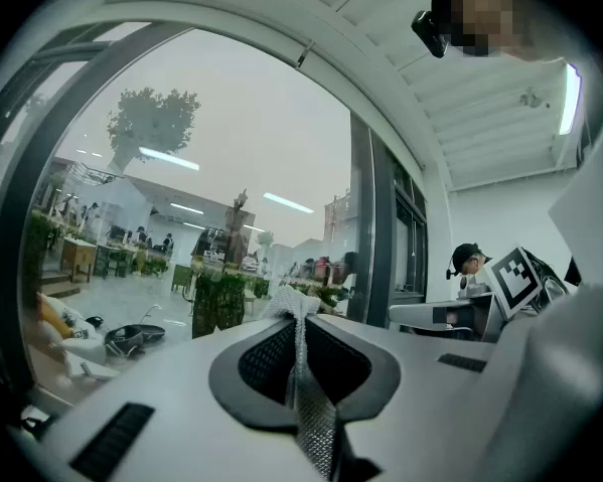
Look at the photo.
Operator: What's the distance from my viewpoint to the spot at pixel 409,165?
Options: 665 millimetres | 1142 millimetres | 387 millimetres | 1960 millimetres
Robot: 1142 millimetres
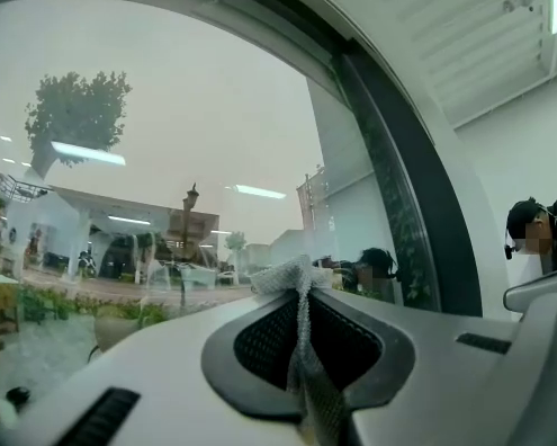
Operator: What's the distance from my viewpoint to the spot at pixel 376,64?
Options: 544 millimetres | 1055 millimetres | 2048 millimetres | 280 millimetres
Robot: 544 millimetres
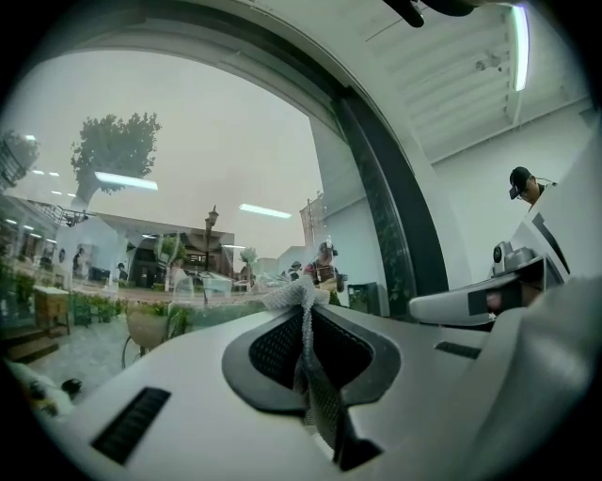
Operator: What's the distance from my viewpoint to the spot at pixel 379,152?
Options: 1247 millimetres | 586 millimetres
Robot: 586 millimetres
